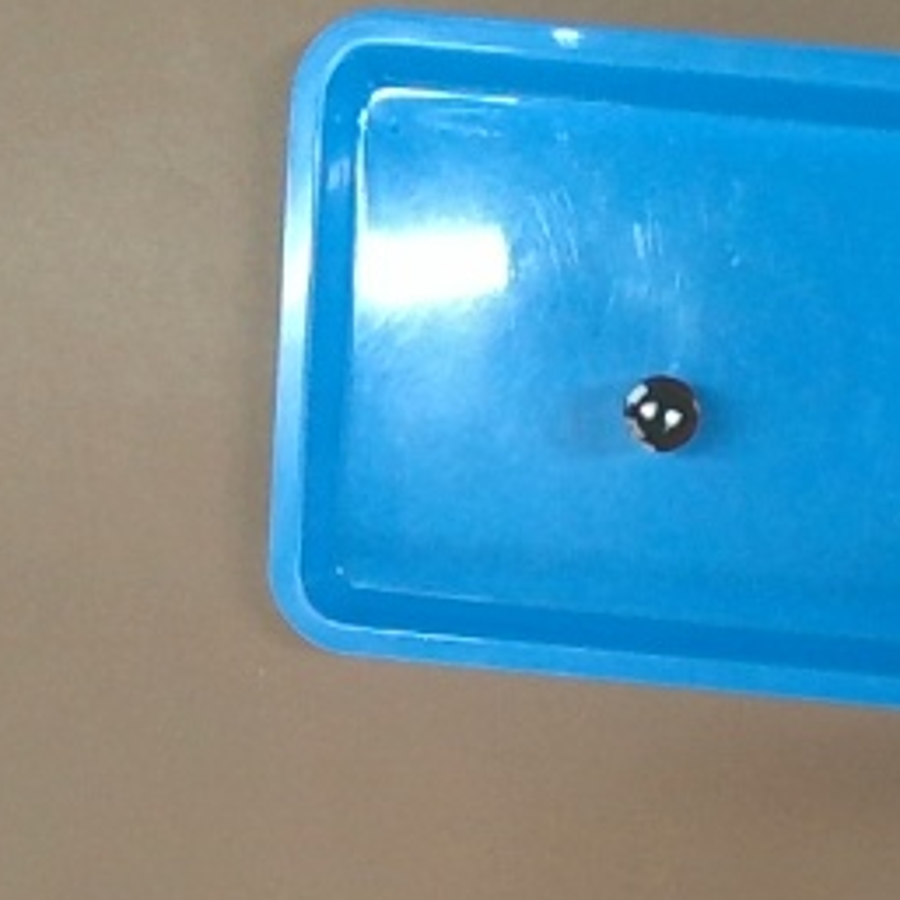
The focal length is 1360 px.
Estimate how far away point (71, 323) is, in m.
0.591
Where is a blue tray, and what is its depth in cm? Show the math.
Pixel: (544, 215)
Edge pixels: (649, 682), (711, 40)
Size in pixels = √((711 - 649)² + (682 - 40)²) = 645 px
True size ≈ 26.0 cm
Depth = focal length × true size / size in pixels = 1360 × 26.0 / 645 = 54.8 cm
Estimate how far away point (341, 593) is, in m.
0.600
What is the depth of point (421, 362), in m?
0.590
